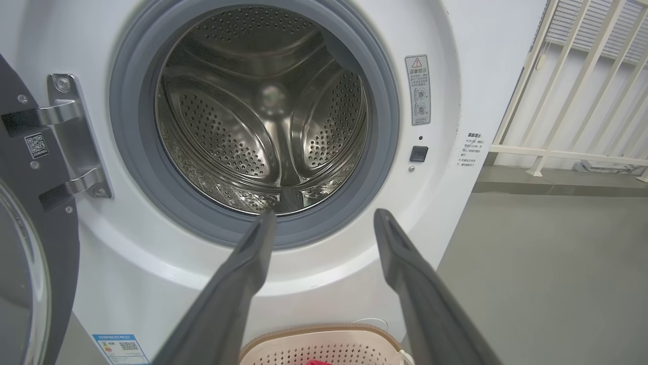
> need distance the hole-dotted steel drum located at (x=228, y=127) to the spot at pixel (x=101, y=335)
~501 mm
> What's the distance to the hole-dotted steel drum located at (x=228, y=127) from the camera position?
~644 mm
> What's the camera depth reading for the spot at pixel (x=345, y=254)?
~418 mm
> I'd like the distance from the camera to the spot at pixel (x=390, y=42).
~272 mm
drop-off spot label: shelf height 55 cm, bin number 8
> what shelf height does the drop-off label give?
55 cm
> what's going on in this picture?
a gripper is in front of an open, empty front-loading washing machine, with a basket on the floor below it.
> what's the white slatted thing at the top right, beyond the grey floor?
it's a white metal railing.
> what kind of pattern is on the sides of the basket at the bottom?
rows of small holes
